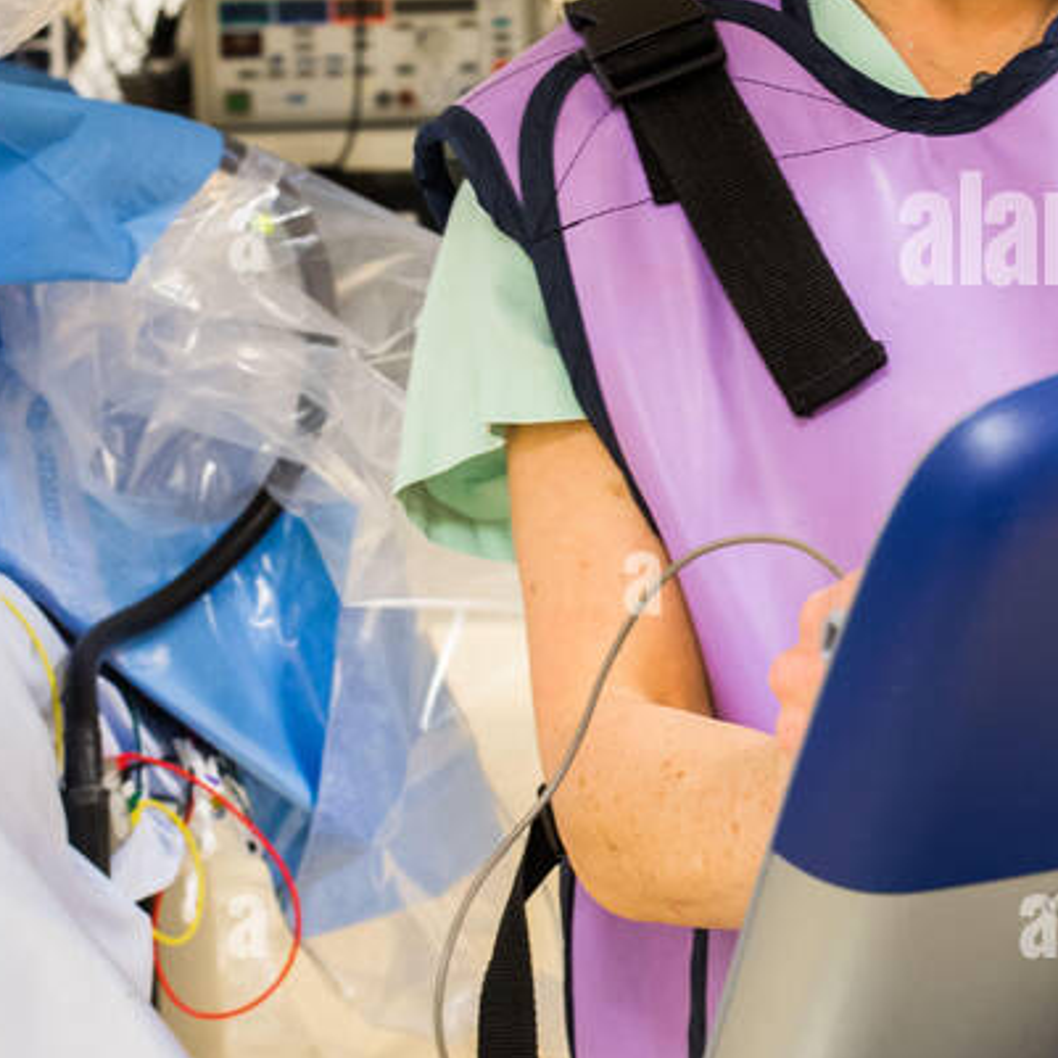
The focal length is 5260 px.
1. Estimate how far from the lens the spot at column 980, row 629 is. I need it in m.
1.714 m, roughly.
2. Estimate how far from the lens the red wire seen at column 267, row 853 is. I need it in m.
2.940 m, roughly.
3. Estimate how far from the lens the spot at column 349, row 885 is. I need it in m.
2.975 m, roughly.
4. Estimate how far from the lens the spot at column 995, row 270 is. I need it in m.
2.329 m, roughly.
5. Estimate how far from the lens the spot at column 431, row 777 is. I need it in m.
2.981 m, roughly.
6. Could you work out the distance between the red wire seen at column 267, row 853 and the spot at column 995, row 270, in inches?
It's about 31.5 in.
